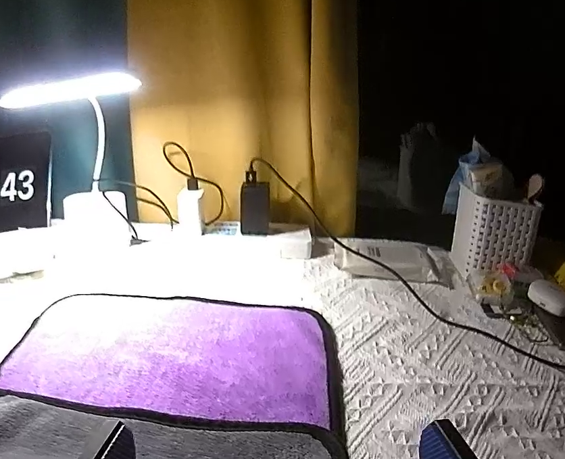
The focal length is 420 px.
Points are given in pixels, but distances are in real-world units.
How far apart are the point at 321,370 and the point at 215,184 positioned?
355 millimetres

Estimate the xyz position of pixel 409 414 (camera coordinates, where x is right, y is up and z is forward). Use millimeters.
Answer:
(97, -136, 281)

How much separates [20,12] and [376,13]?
1.782ft

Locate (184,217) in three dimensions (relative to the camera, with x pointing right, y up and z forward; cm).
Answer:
(-12.9, 1.8, 54.1)

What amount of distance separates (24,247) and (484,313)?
56.8 cm

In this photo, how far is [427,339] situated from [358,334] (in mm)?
70

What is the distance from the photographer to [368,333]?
0.389m

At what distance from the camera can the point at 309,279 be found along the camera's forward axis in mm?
500

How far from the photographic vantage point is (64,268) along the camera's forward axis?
489 millimetres

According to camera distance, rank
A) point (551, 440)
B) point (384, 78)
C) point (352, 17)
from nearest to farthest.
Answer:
point (551, 440)
point (352, 17)
point (384, 78)

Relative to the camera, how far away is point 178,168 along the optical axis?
0.598m

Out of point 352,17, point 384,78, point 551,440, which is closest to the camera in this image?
point 551,440

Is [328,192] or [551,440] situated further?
[328,192]

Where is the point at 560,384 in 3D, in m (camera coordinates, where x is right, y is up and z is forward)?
(0.264, -0.131, 0.306)

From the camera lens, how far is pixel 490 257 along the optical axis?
1.625 feet

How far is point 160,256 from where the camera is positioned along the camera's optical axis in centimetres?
54.1

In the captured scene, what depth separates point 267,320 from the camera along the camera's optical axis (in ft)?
1.300

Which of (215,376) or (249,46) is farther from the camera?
(249,46)

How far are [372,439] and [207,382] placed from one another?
13.0 centimetres

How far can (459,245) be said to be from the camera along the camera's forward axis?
1.785 feet

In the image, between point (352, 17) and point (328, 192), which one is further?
point (328, 192)

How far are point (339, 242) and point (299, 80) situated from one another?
0.228m

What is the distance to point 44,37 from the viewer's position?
1.694ft
